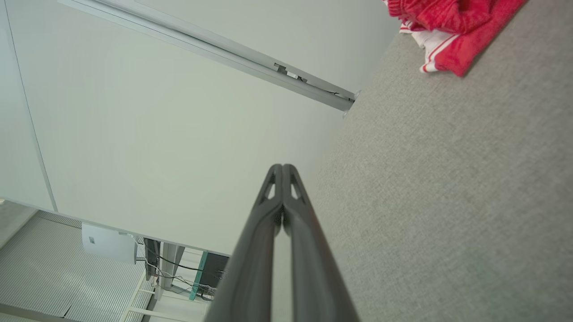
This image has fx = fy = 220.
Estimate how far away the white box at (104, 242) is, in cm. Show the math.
Real size ~ 27.1 cm
Edge pixels: (82, 237), (136, 251)
Size in pixels = sqrt((136 - 82)**2 + (251 - 237)**2) = 56 px
Depth = focal length * real size / size in pixels = 220 * 27.1 / 56 = 106.5 cm
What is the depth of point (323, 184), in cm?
37.8
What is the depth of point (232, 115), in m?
0.715
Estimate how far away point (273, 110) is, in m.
0.705
